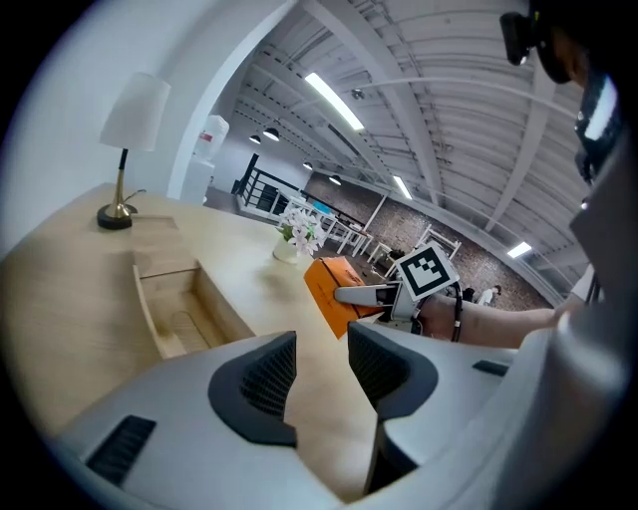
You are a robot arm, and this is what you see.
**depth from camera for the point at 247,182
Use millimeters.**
3427 millimeters

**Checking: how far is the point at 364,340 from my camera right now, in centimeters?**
7.8 centimeters

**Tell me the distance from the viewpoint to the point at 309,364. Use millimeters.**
258 millimeters

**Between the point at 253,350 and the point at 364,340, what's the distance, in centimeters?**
6.0 centimeters

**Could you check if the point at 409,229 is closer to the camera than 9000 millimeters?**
yes

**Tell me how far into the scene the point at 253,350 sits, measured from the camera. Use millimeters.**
64 millimeters

